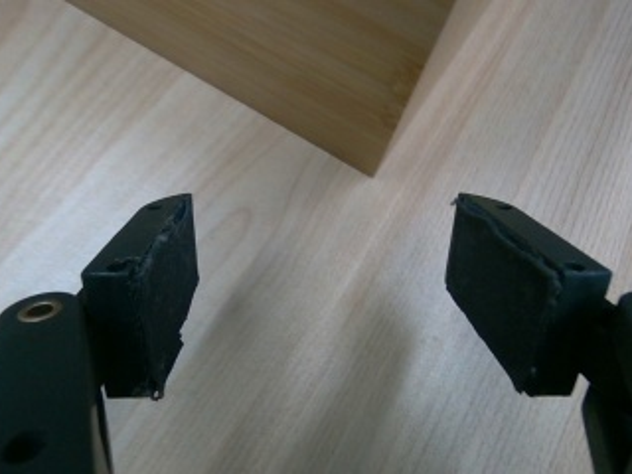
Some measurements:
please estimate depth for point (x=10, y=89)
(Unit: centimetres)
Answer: Around 13 centimetres.
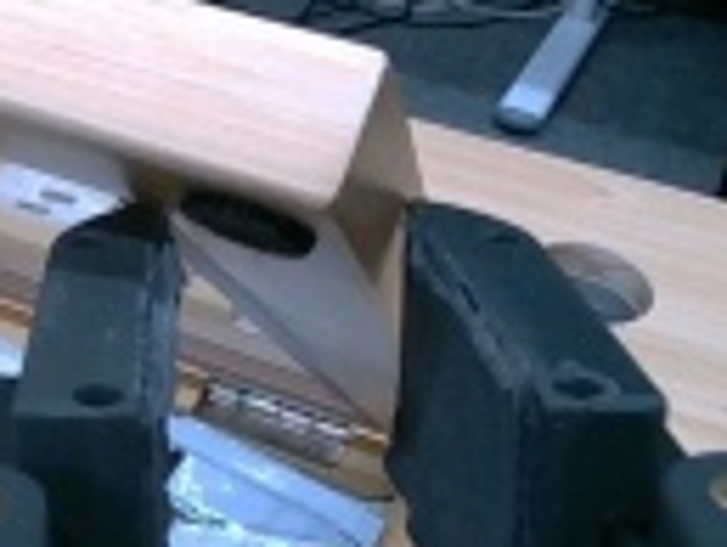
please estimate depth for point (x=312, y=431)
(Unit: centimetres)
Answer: Around 30 centimetres.
